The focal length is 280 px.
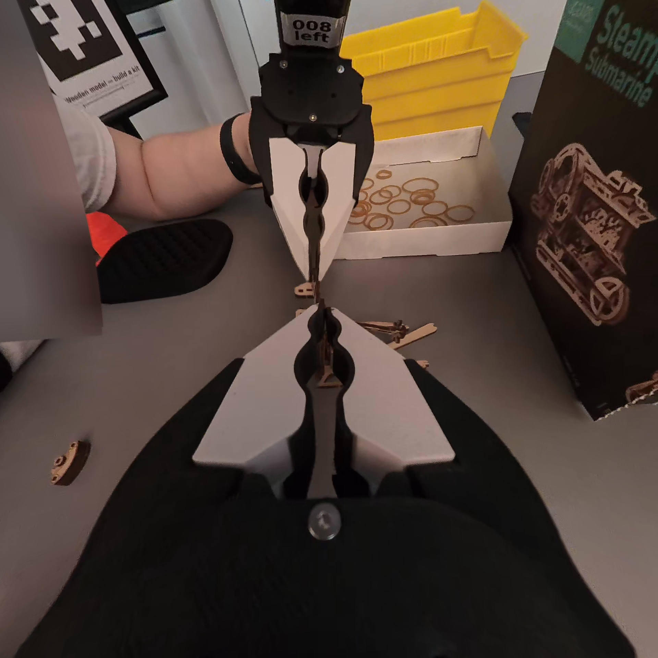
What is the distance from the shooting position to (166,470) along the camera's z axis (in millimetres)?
62

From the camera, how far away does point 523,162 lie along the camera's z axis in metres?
0.224

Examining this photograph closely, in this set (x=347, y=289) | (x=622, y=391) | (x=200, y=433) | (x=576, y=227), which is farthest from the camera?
(x=347, y=289)

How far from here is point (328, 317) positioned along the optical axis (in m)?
0.125

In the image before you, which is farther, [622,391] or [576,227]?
[576,227]

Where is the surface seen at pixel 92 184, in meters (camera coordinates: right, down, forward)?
(-0.276, -0.168, 0.322)

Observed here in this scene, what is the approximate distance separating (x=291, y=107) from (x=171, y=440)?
224 mm

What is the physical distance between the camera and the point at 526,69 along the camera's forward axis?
203.0 centimetres

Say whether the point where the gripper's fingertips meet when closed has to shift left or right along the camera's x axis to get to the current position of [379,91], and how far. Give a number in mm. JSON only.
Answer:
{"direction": "right", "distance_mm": 60}

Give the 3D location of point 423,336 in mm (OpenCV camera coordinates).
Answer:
(77, 6, 225)

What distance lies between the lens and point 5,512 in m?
0.214

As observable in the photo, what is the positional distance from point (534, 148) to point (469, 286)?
0.353 feet

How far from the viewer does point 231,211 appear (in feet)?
1.322

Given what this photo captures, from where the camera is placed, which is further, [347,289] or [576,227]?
[347,289]

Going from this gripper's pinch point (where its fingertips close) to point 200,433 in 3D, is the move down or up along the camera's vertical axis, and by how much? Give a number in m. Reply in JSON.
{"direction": "down", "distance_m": 0.040}

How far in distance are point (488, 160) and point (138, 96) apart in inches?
33.17

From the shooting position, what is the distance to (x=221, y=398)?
8.0cm

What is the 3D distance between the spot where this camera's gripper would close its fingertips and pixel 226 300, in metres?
0.185

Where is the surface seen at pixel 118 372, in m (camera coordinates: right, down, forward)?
(-0.209, 0.043, 0.274)

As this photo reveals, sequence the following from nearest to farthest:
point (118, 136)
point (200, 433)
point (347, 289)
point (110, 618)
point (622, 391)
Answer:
point (110, 618) < point (200, 433) < point (622, 391) < point (347, 289) < point (118, 136)

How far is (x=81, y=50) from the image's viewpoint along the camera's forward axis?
0.582 m

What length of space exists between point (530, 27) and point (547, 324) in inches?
111.45

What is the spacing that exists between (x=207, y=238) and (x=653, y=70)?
36.9 cm

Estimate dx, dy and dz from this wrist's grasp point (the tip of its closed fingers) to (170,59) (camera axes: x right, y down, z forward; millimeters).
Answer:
(-1162, -1965, 1870)

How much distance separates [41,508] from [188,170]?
1.167 feet

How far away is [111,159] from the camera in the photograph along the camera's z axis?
1.075 ft

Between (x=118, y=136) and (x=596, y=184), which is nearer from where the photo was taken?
(x=596, y=184)
